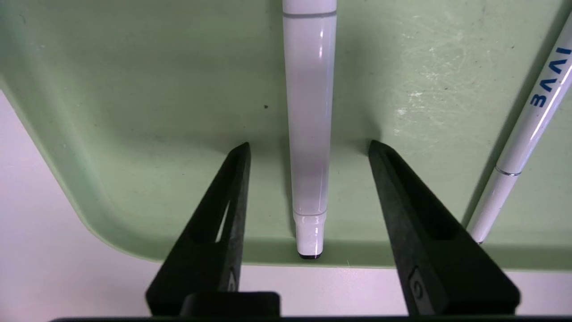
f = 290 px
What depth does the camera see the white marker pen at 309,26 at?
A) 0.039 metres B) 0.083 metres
B)
